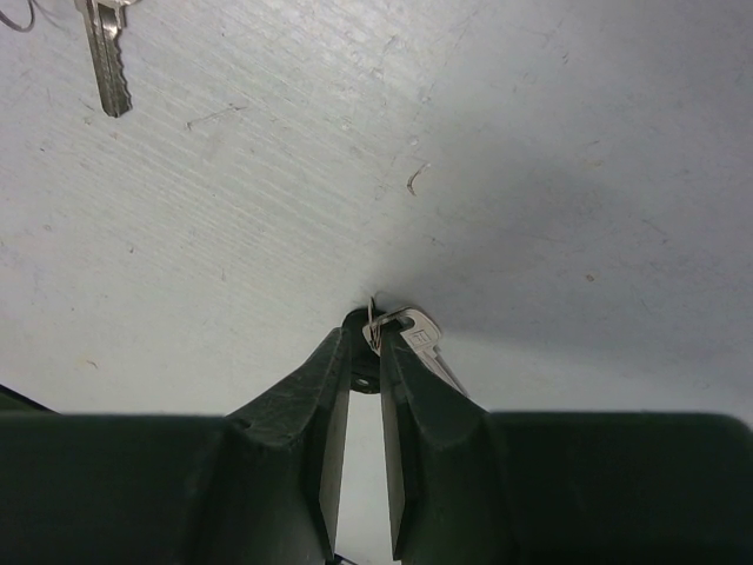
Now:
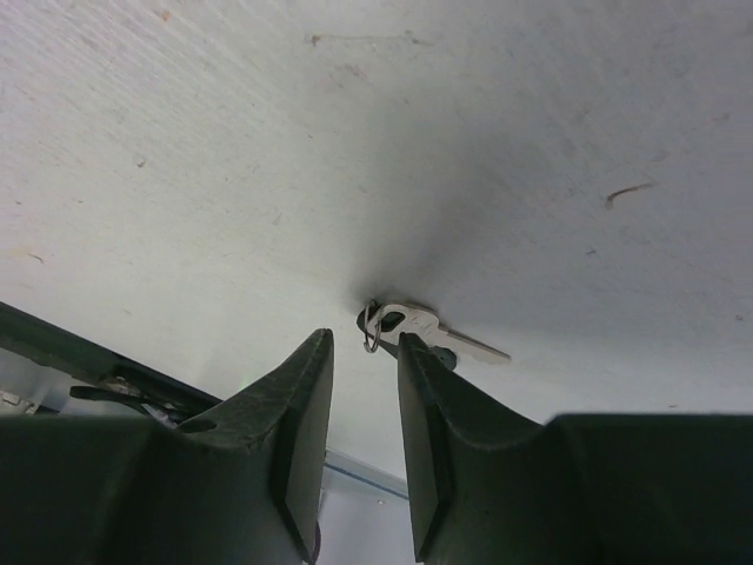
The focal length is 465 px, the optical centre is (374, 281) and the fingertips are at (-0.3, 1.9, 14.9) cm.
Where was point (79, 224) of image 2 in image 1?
[110, 318]
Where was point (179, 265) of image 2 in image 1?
[179, 343]
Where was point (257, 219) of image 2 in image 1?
[211, 278]
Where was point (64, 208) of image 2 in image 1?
[98, 306]
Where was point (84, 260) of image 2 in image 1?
[121, 357]
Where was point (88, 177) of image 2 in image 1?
[106, 271]
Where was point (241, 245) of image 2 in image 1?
[211, 308]
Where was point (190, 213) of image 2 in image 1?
[170, 286]
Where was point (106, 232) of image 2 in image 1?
[127, 322]
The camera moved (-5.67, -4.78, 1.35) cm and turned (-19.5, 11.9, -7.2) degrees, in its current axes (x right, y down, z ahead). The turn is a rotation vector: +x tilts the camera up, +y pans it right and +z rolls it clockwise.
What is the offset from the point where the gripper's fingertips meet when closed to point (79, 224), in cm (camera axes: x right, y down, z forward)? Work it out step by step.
In image 1: (110, 318)
Lens distortion: small
Corrected for the turn = (110, 318) rotated by (19.5, -11.9, 7.2) degrees = (-48, 101)
Disparity in x = -48 - 79 = -127 px
Pixels from centre = -48 - 374 = -422 px
Depth = (focal length × move right - pixels from centre × move ahead) / disparity = (465 × (-5.67) - (-422) × 1.35) / (-127) = (-2636.55 - (-569.7)) / (-127) = -2066.85 / (-127) = 16.3 cm
Right of the camera ≈ -10.5 cm
Down from the camera ≈ -2.0 cm
From the fingertips = (right, down, depth) - fingertips = (-10.5, -2.0, 16.3) - (-0.3, 1.9, 14.9) = (-10.2, -3.9, 1.4) cm
Between the fingers? no
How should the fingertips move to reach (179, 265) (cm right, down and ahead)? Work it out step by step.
In image 1: (179, 343)
Lens distortion: small
Corrected for the turn = (179, 343) rotated by (19.5, -11.9, 7.2) degrees = (49, 145)
Disparity in x = 49 - 179 = -130 px
Pixels from centre = 49 - 374 = -325 px
Depth = (focal length × move right - pixels from centre × move ahead) / disparity = (465 × (-5.67) - (-325) × 1.35) / (-130) = (-2636.55 - (-438.75)) / (-130) = -2197.8 / (-130) = 16.9 cm
Right of the camera = (x - centre x) × depth / focal length = (179 - 374) × 16.9 / 465 = -7.1 cm
Down from the camera = (y - centre y) × depth / focal length = (265 - 281) × 16.9 / 465 = -0.6 cm
From the fingertips = (right, down, depth) - fingertips = (-7.1, -0.6, 16.9) - (-0.3, 1.9, 14.9) = (-6.8, -2.5, 2.0) cm
Between the fingers? no
